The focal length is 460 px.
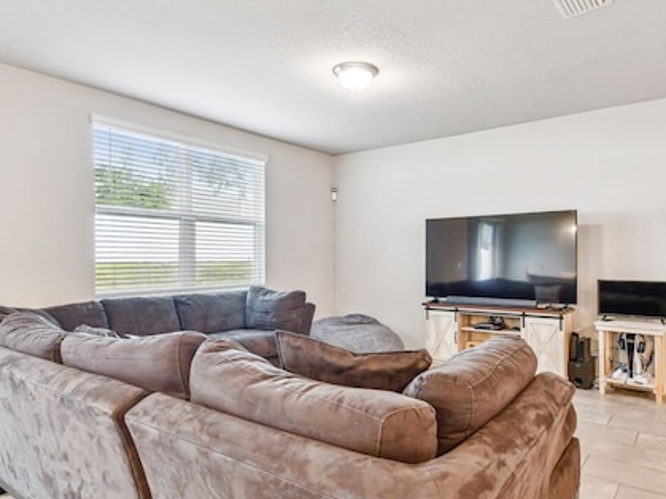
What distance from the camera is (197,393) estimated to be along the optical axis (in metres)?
1.47

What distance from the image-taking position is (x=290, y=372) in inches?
61.5

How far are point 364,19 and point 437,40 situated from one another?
0.53 m

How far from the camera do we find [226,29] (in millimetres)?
2851

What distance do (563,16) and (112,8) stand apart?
2513mm

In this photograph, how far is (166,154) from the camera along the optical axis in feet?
14.9

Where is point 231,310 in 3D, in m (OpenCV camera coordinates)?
(-0.97, 0.59, 4.55)

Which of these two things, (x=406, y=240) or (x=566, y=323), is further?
(x=406, y=240)

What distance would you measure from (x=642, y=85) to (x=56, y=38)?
13.9ft

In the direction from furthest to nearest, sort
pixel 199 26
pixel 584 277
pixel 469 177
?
pixel 469 177
pixel 584 277
pixel 199 26

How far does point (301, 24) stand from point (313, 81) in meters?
0.87

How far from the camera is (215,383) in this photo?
4.67 feet

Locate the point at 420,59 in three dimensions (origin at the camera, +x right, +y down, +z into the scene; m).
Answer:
(0.61, -1.31, 3.19)

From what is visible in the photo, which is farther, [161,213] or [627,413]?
[161,213]

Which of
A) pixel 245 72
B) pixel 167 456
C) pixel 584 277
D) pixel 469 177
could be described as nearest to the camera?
pixel 167 456

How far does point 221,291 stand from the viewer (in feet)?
16.2

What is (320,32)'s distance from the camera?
2840 millimetres

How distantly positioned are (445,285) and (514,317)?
0.83 metres

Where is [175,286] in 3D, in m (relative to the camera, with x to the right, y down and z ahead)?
(-1.50, 0.36, 4.58)

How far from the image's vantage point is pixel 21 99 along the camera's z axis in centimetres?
362

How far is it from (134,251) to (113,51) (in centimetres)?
174

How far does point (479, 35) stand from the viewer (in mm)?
2827

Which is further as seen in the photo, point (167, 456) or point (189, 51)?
point (189, 51)
